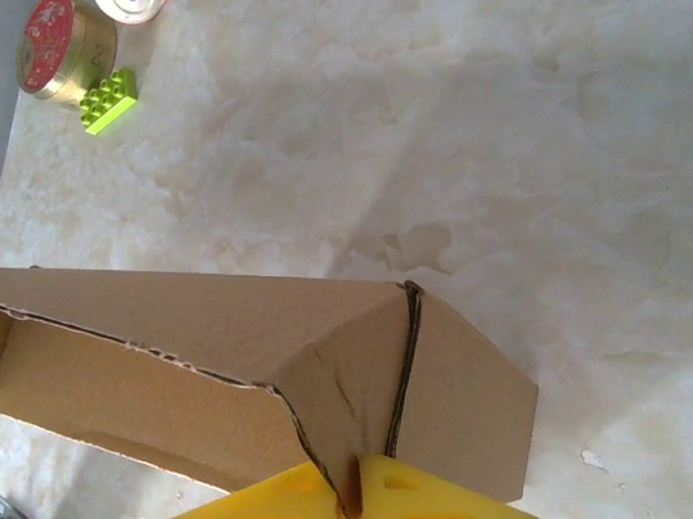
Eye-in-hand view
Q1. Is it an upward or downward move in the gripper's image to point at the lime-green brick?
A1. Up

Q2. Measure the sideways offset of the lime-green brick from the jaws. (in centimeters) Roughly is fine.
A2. 20cm to the left

